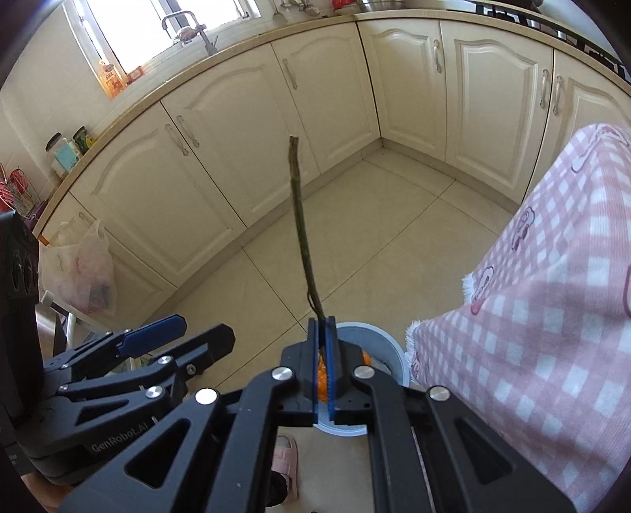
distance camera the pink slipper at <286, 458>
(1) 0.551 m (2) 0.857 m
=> 1
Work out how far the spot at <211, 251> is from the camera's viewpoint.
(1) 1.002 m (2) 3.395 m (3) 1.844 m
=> 1
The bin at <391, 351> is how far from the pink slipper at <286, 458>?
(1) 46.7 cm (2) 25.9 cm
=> 1
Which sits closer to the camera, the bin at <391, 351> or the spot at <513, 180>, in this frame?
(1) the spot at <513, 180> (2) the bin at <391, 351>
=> 2
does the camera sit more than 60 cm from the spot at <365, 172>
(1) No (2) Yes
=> 2
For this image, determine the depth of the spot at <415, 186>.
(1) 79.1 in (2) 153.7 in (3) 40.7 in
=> 3
